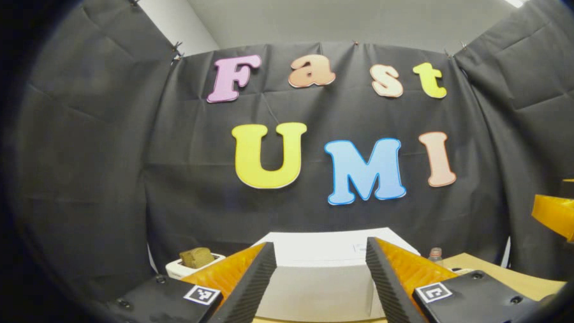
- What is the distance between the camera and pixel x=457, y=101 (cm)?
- approximately 87.0 centimeters
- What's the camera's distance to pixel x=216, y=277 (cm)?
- approximately 9.3 centimeters
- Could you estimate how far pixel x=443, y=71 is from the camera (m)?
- approximately 0.938 meters
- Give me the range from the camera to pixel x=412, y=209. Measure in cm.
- approximately 80.2 centimeters
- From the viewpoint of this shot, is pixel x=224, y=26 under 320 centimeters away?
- yep
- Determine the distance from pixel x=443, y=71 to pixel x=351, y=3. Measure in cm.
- approximately 153.2 centimeters
